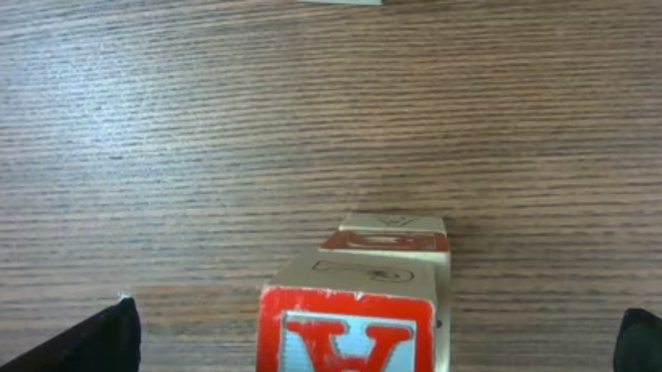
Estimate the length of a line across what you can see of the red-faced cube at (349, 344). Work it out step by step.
True span ≈ 2.9 cm
Endpoints: (257, 341), (432, 347)
Apparent span = √((432 - 257)² + (347 - 341)²) = 175 px
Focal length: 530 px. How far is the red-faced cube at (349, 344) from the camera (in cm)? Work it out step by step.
Distance from the camera = focal length · true span / apparent span = 530 · 2.9 / 175 = 8.8 cm
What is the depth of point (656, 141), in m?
0.170
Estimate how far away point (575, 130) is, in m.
0.172
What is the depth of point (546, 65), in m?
0.173
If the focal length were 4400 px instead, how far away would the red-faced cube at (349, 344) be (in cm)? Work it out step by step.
Distance from the camera = focal length · true span / apparent span = 4400 · 2.9 / 175 = 72.9 cm
